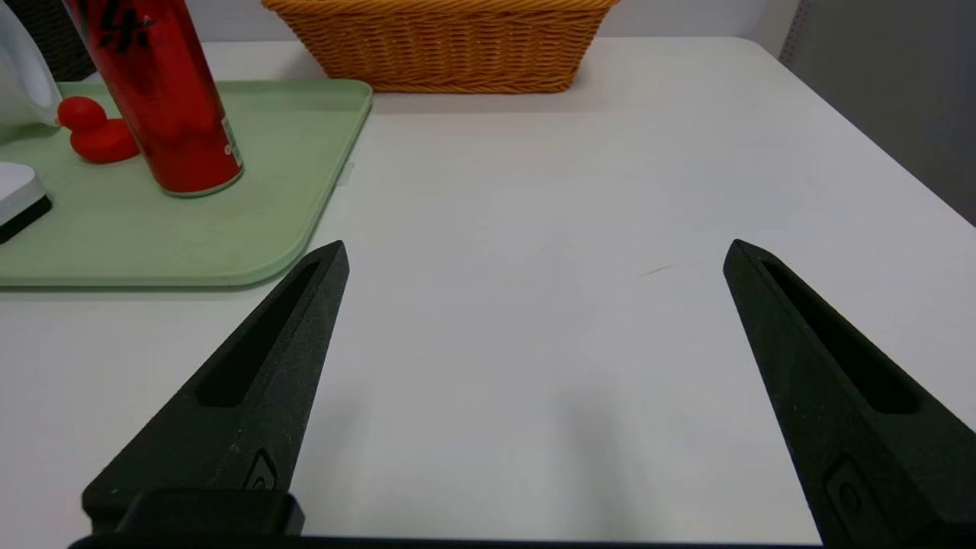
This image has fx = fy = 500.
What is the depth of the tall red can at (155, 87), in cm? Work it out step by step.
True size ≈ 5.6 cm
Edges: (118, 106), (206, 62)
Apparent size = √((206 - 118)² + (106 - 62)²) = 98 px
Distance from the camera = focal length × true size / apparent size = 500 × 5.6 / 98 = 28.6 cm
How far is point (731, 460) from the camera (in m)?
0.191
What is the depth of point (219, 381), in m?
0.079
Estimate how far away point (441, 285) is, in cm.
26.7
